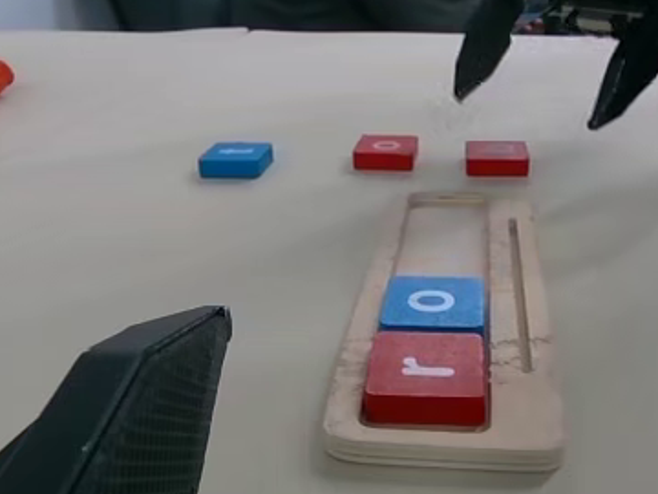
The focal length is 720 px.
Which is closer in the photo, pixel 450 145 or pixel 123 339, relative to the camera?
pixel 123 339

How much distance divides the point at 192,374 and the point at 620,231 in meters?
0.259

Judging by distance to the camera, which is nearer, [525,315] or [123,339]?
[123,339]

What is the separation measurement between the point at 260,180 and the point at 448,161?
0.330 feet

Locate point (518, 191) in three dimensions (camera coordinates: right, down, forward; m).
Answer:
(0.093, -0.027, 0.349)

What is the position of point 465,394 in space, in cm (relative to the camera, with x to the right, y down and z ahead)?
(3.5, 3.8, 18.3)

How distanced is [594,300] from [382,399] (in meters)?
0.106

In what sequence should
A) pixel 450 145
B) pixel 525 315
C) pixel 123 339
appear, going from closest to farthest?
pixel 123 339, pixel 525 315, pixel 450 145

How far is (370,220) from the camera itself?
1.085 feet

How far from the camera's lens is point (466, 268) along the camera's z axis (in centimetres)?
26.5

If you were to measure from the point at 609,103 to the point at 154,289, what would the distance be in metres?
0.219

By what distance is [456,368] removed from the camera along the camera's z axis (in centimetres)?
19.4

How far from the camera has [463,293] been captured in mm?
227

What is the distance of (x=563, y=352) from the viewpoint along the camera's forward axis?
0.224 meters

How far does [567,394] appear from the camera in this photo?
204 millimetres

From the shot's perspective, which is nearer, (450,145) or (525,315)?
(525,315)

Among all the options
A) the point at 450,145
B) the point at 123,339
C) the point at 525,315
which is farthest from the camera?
the point at 450,145

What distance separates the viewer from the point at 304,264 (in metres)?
0.293

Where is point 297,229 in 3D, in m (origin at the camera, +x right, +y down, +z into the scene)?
(-0.014, -0.007, 0.325)

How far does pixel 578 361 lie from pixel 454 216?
109 mm

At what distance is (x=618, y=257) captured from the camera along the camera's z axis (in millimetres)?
281

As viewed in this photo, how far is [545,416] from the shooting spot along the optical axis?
18.3 centimetres

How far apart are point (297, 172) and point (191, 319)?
0.976 feet
